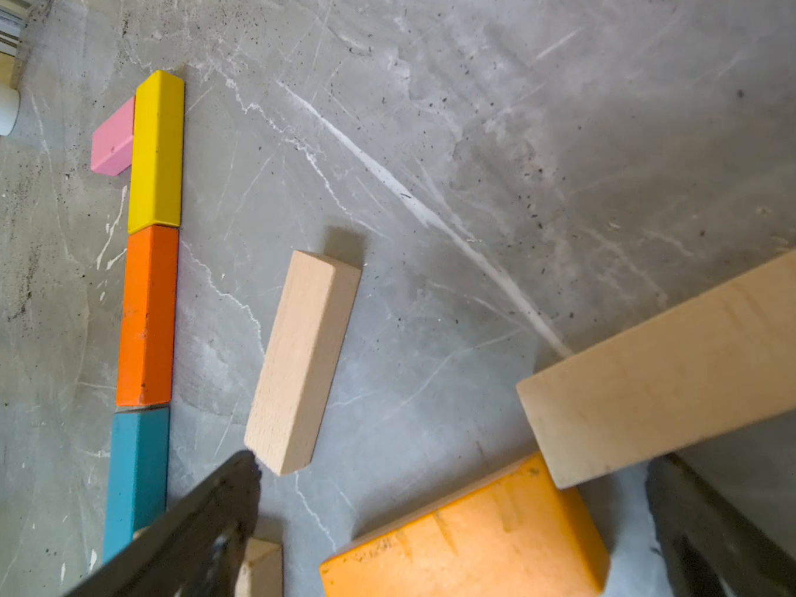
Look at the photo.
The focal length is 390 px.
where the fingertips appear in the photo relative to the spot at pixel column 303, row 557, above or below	Above.
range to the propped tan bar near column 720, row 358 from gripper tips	6.6 cm.
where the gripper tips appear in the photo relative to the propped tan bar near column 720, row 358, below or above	Below.
